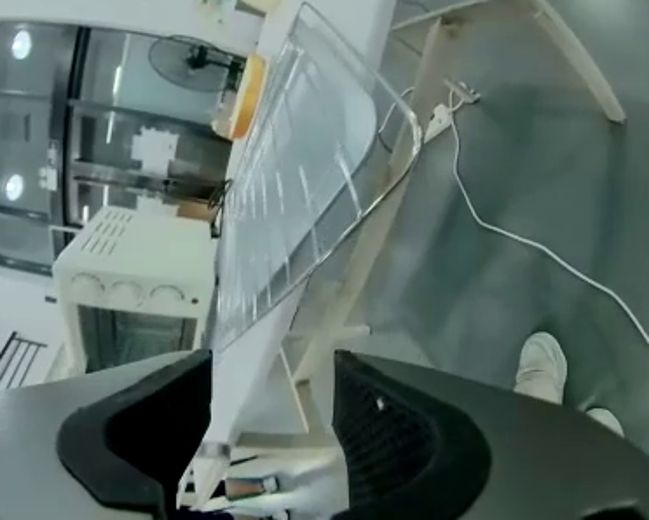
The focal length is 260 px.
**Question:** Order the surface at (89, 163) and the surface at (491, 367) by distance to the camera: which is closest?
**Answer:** the surface at (491, 367)

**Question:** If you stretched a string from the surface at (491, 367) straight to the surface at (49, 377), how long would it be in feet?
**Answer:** about 14.8 feet

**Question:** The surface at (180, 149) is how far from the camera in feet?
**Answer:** about 8.4 feet

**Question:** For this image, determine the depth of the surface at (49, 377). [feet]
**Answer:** about 7.3 feet

